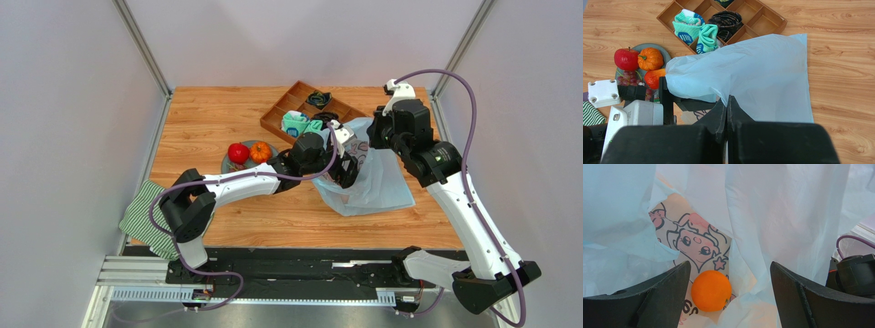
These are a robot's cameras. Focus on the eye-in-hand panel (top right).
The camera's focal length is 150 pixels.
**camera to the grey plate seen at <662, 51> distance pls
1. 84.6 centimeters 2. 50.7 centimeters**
2. 50.7 centimeters

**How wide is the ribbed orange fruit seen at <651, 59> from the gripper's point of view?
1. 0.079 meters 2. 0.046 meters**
1. 0.079 meters

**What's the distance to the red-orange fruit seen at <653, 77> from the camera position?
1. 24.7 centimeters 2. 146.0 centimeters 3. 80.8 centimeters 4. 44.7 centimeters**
4. 44.7 centimeters

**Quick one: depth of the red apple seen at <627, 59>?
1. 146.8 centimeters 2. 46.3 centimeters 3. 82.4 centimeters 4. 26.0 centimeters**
2. 46.3 centimeters

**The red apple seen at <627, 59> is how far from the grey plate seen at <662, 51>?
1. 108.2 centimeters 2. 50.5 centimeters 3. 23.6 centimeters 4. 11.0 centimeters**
4. 11.0 centimeters

